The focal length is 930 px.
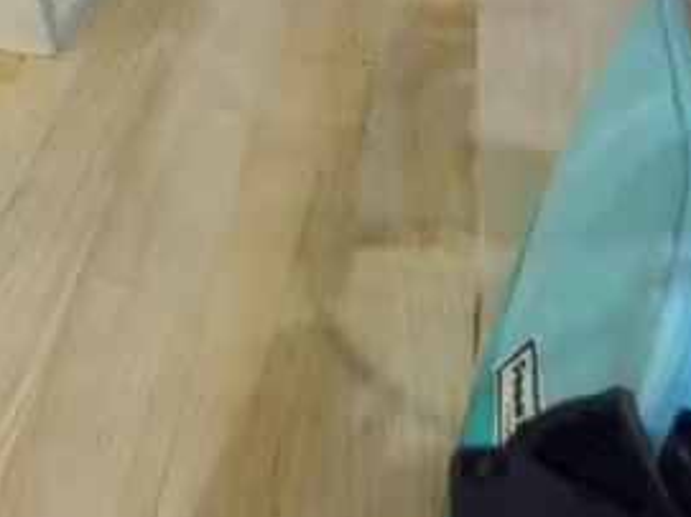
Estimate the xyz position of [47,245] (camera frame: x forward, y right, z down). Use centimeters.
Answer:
(34.3, -10.5, -0.4)

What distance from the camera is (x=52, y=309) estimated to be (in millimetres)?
323

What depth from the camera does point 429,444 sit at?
0.288 m

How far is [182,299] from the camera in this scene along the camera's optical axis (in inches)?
12.88

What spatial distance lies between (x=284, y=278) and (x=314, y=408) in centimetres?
5.7

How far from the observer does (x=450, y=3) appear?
1.517ft

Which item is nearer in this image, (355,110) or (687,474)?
(687,474)

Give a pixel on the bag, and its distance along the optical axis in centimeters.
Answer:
(651,271), 21.9 centimeters

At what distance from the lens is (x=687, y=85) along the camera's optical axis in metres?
0.254

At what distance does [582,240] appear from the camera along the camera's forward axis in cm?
25.3

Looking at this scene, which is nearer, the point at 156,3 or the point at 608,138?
the point at 608,138

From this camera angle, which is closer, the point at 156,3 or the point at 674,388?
the point at 674,388

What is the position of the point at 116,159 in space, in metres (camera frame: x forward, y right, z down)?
(0.376, -0.088, -0.038)

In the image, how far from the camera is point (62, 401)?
0.975ft

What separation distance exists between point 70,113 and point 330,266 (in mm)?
133

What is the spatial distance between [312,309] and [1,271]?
10.8cm

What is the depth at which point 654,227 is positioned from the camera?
0.743 ft

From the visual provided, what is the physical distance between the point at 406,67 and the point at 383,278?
12.9 cm
